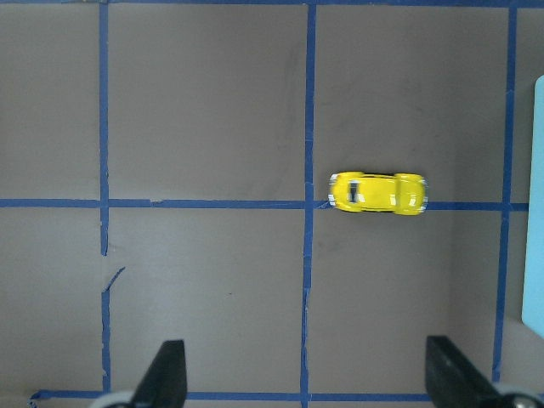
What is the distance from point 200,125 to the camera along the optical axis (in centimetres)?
46.8

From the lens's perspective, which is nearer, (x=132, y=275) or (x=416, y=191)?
(x=416, y=191)

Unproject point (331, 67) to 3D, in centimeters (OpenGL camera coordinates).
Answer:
(6.4, 15.8, -46.4)

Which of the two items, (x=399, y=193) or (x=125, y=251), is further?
(x=125, y=251)

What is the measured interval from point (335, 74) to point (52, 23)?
0.339 m

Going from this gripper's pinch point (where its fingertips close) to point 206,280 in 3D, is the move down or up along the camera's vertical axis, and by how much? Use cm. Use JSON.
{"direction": "down", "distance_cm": 3.7}

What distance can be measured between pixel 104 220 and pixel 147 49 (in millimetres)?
210

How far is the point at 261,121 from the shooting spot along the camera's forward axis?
18.41 inches

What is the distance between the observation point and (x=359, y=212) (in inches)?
18.69

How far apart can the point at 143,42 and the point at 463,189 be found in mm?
420

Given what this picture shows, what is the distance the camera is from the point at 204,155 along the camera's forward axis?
0.470 metres

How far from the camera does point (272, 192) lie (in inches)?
18.64

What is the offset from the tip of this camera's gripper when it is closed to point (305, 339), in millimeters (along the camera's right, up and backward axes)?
(24, -111, -325)

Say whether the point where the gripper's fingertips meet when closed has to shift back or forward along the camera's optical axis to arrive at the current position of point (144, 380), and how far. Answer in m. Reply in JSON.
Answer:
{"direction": "back", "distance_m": 0.043}

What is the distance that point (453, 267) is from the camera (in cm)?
47.9

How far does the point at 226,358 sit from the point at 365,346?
0.567 ft

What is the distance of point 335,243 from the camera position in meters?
0.478

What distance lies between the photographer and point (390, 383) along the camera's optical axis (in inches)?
19.22

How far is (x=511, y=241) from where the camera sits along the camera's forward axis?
0.477m

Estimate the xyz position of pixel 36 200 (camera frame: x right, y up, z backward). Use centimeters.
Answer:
(-29.1, 0.1, -47.3)

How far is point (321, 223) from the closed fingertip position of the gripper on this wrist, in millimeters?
321

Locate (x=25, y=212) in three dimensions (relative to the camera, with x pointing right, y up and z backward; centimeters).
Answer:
(-30.4, -1.3, -47.4)

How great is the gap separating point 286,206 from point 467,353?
29.0cm

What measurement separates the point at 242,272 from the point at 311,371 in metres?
0.151

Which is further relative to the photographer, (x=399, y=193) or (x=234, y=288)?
(x=234, y=288)
